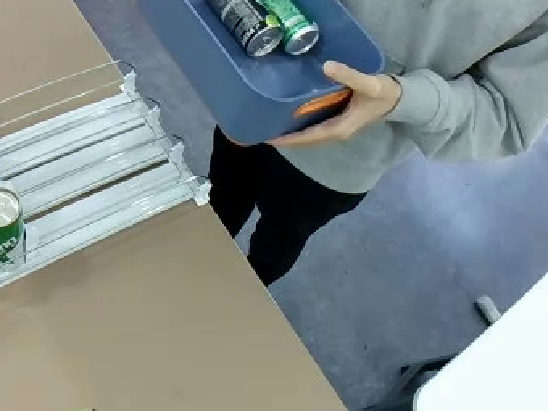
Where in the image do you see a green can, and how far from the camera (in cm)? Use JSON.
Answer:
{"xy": [279, 8], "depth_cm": 67.1}

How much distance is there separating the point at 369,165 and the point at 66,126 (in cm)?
46.3

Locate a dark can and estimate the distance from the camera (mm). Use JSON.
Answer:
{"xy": [234, 5], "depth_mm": 673}

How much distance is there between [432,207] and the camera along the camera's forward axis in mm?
2221

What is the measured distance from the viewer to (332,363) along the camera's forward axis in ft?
5.770

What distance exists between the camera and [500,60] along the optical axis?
0.648 meters

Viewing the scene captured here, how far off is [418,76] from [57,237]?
502 mm

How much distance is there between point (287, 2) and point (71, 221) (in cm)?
40.5

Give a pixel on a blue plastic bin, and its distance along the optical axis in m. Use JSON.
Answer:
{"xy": [216, 73], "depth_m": 0.604}

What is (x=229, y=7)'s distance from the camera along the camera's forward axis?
677 mm

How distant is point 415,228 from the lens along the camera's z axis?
7.015ft

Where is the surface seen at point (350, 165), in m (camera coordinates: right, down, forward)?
(0.117, -0.063, 0.884)

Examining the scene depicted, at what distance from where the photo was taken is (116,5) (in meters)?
2.183

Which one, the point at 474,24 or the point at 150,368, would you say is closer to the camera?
the point at 474,24

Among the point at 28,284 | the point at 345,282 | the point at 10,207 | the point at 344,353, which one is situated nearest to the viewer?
the point at 10,207

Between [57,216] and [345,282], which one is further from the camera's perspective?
[345,282]

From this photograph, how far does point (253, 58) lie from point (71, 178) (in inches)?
12.27

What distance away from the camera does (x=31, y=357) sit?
66.0 centimetres

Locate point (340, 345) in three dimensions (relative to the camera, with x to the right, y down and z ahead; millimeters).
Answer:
(215, 441, 1796)

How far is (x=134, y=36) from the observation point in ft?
7.023
